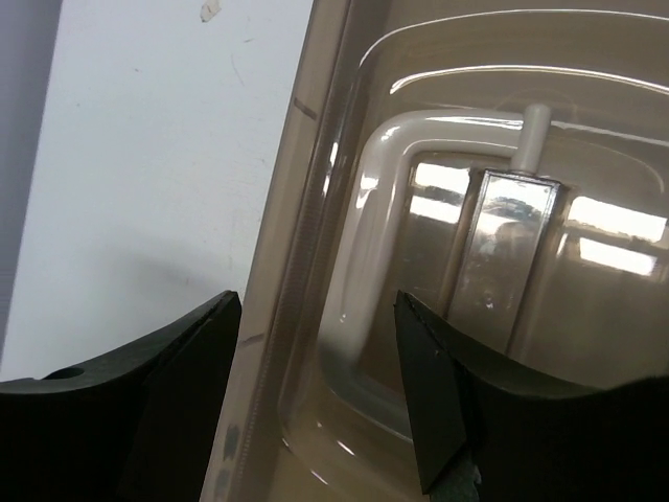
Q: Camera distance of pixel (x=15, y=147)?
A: around 572 mm
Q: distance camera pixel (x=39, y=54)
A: around 565 mm
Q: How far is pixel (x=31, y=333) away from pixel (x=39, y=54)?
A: around 394 mm
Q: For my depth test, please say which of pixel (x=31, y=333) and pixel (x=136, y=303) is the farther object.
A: pixel (x=31, y=333)
